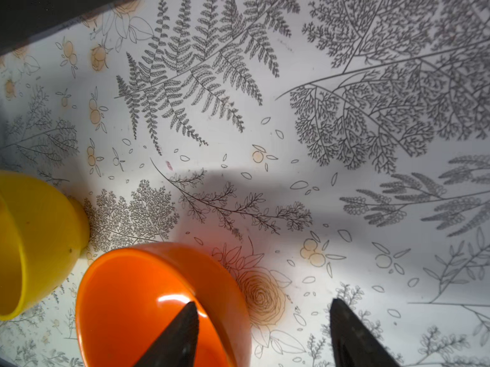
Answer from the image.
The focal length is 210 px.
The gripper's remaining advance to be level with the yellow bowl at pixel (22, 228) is 5 cm.
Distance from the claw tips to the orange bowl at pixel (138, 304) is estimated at 10 cm.
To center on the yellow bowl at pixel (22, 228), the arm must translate left.
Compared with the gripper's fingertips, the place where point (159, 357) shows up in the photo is lower.
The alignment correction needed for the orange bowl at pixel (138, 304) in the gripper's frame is 9 cm left and 4 cm down.
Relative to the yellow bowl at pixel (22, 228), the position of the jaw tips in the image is lower.
